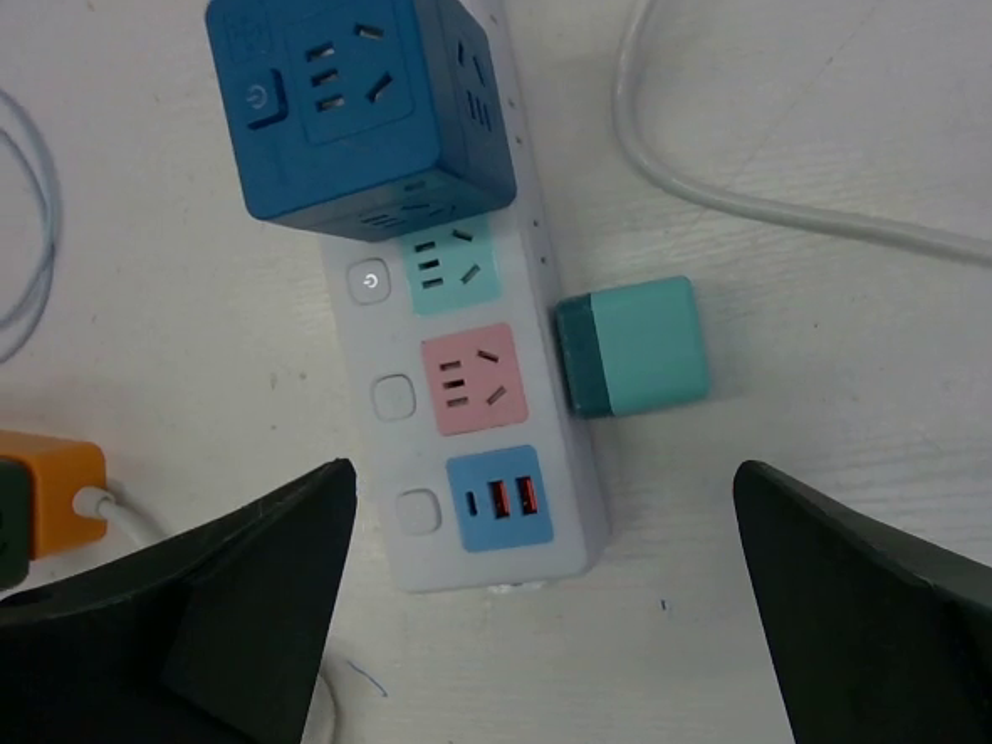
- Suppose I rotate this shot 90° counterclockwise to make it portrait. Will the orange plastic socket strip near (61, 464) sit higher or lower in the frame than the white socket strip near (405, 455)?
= lower
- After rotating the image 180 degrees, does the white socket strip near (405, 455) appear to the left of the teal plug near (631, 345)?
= no
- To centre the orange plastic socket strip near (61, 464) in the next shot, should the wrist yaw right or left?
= left
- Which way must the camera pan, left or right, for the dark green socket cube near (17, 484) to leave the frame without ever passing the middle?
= right
